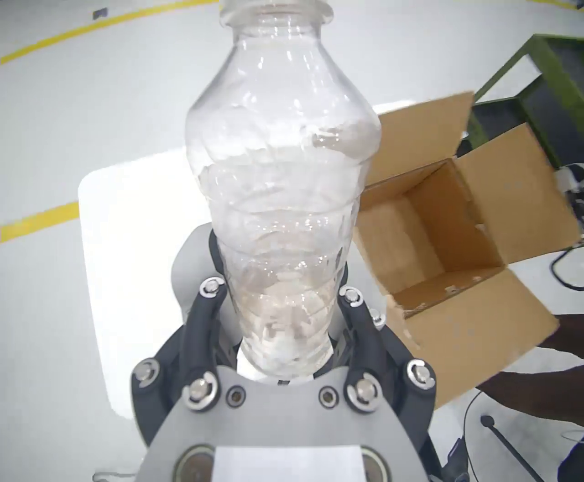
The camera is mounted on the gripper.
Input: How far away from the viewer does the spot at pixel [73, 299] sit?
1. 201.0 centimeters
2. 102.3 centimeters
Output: 2
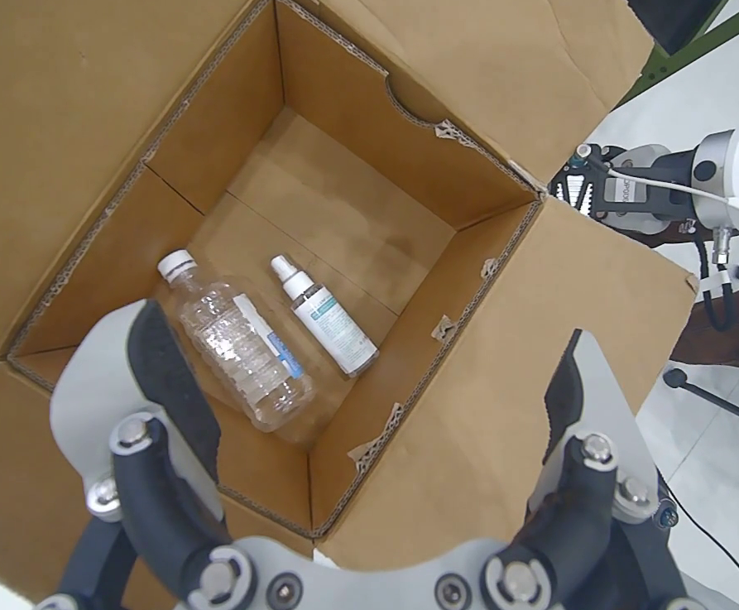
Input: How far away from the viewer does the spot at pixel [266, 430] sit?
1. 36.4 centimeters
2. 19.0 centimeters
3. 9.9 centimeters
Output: 1
